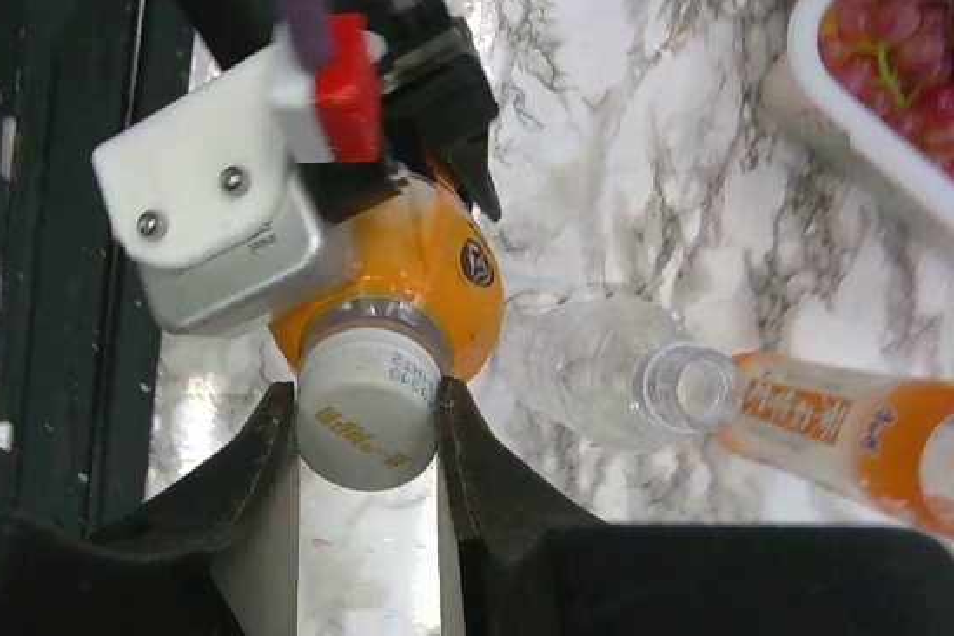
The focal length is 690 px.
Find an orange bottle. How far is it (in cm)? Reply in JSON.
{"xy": [871, 437], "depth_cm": 27.5}
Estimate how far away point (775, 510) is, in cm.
43.5
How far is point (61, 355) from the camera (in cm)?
41.5
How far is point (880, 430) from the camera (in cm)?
27.2
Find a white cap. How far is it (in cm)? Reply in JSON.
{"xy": [369, 381], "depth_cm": 13.3}
